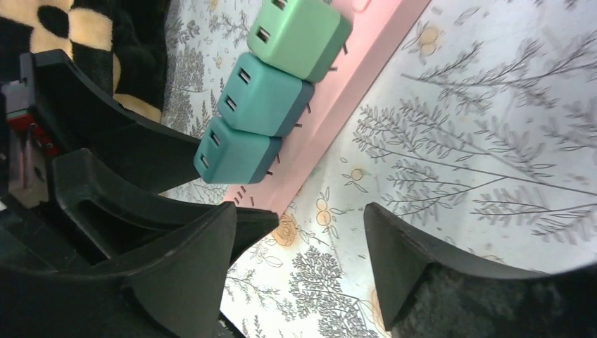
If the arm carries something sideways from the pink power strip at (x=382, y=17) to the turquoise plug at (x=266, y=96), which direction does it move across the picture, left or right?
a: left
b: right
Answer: a
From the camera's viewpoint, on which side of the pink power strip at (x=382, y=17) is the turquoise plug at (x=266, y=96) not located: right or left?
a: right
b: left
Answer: a
